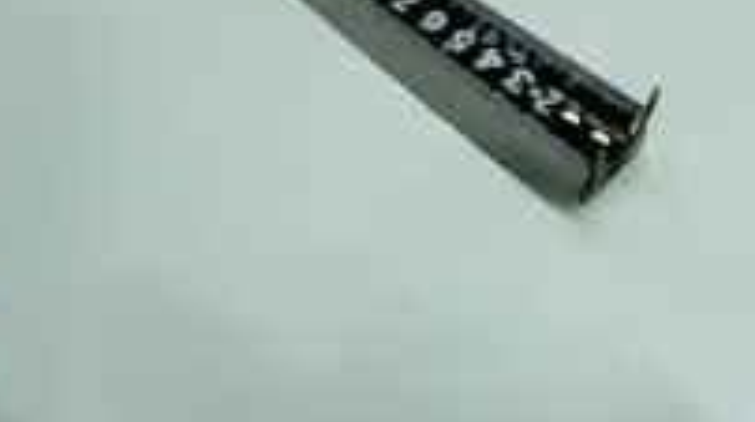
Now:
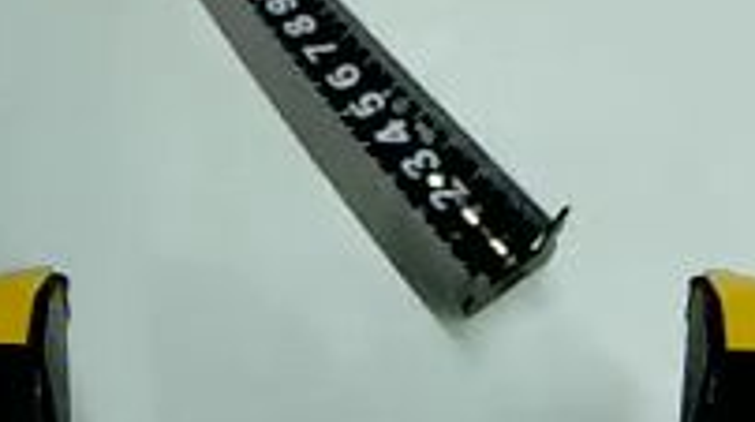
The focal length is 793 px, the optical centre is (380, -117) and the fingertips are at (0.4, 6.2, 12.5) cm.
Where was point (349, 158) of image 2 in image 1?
[453, 88]
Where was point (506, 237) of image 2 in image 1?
[602, 124]
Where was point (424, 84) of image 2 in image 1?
[505, 14]
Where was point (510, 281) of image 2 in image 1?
[613, 173]
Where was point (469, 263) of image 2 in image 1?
[582, 149]
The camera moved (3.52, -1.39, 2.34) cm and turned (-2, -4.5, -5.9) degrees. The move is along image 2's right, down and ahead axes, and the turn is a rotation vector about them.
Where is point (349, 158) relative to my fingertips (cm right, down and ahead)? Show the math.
In image 1: (453, 88)
Lens distortion: small
Without the rotation = (453, 88) rotated by (2, 4.5, 5.9) degrees = (495, 70)
Parallax in x = 495 - 349 = 146 px
Pixels from centre = 495 - 380 = 115 px
Depth = (focal length × move right - pixels from centre × move ahead) / parallax = (793 × 3.52 - 115 × 2.34) / 146 = (2791.36 - 269.1) / 146 = 2522.26 / 146 = 17.3 cm
Right of the camera ≈ -0.7 cm
Down from the camera ≈ 6.3 cm
From the fingertips = (right, down, depth) - fingertips = (-0.7, 6.3, 17.3) - (0.4, 6.2, 12.5) = (-1.1, 0.1, 4.8) cm
Between the fingers? no
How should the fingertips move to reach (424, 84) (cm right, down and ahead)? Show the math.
In image 1: (505, 14)
Lens distortion: small
Without the rotation = (505, 14) rotated by (2, 4.5, 5.9) degrees = (556, 3)
Parallax in x = 556 - 424 = 132 px
Pixels from centre = 556 - 380 = 176 px
Depth = (focal length × move right - pixels from centre × move ahead) / parallax = (793 × 3.52 - 176 × 2.34) / 132 = (2791.36 - 411.84) / 132 = 2379.52 / 132 = 18.0 cm
Right of the camera = (x - centre x) × depth / focal length = (424 - 380) × 18.0 / 793 = 1.0 cm
Down from the camera = (y - centre y) × depth / focal length = (84 - (-117)) × 18.0 / 793 = 4.6 cm
From the fingertips = (right, down, depth) - fingertips = (1.0, 4.6, 18.0) - (0.4, 6.2, 12.5) = (0.6, -1.6, 5.5) cm
Between the fingers? no
